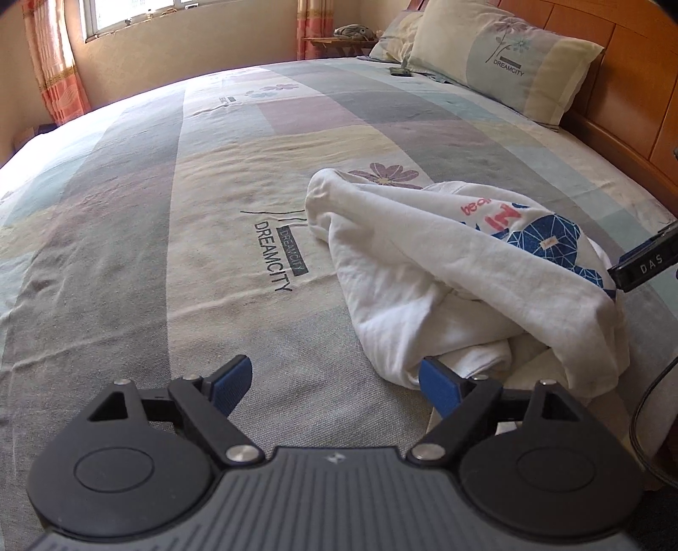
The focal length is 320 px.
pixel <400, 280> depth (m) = 0.203
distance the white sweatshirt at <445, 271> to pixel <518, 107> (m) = 0.885
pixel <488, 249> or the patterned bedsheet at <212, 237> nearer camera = pixel <488, 249>
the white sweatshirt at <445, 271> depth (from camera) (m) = 0.176
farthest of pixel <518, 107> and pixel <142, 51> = pixel <142, 51>
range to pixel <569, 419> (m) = 0.068
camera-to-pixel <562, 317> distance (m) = 0.131
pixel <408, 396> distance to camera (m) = 0.205
